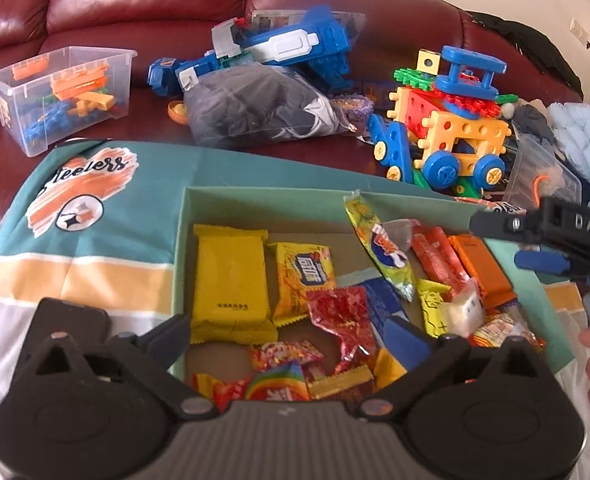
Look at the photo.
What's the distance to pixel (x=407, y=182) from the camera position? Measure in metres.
approximately 0.474 m

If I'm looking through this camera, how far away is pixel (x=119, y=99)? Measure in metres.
approximately 0.510 m

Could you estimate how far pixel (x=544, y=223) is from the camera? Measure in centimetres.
approximately 13.4 cm

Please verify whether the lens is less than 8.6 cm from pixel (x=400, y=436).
yes

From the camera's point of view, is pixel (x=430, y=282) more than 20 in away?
no

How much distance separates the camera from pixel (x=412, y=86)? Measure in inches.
approximately 18.5 in

